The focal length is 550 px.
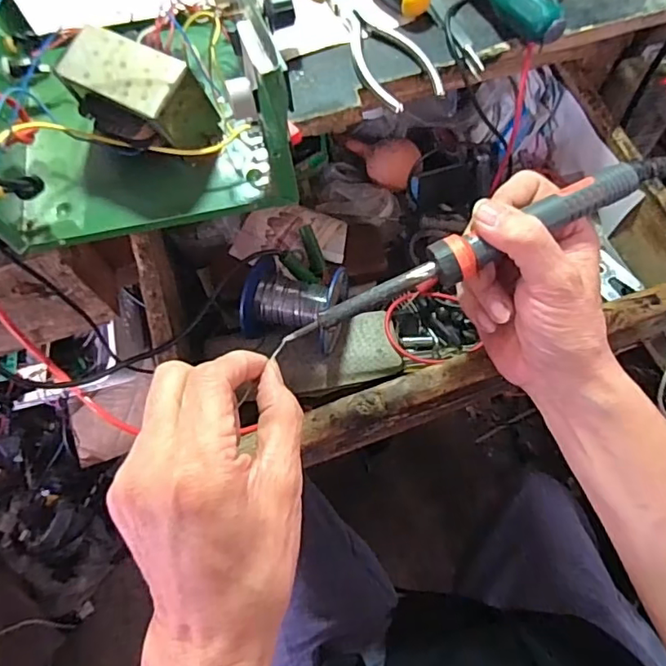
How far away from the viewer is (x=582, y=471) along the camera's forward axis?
0.345 m

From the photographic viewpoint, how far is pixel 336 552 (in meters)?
0.583

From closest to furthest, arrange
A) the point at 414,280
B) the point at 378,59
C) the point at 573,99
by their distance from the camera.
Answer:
the point at 414,280 < the point at 378,59 < the point at 573,99

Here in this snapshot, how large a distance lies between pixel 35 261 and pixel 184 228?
12.0 cm

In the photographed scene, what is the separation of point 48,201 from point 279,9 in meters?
0.183

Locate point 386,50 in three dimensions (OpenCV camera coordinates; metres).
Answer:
(0.037, -0.196, 0.354)

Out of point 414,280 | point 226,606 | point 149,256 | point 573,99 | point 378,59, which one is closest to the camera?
point 226,606

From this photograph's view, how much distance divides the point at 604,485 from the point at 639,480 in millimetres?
21

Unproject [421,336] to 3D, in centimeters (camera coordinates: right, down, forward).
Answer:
(7.5, -0.1, 47.8)

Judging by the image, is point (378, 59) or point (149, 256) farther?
point (149, 256)

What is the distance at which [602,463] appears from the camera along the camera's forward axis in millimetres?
333

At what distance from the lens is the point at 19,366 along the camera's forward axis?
0.809 meters

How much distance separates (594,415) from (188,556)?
0.226m

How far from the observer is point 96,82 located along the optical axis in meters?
0.268

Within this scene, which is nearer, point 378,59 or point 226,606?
point 226,606

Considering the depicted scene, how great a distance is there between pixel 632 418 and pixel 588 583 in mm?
298

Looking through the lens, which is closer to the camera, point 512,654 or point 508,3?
point 508,3

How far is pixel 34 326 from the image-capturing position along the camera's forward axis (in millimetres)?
461

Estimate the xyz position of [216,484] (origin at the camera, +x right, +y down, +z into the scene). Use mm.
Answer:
(-47, 58, 232)

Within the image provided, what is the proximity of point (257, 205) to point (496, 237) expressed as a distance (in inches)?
5.24

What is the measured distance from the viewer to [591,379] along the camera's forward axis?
313 millimetres

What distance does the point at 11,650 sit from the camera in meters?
0.816

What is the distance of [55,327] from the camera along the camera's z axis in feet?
1.585
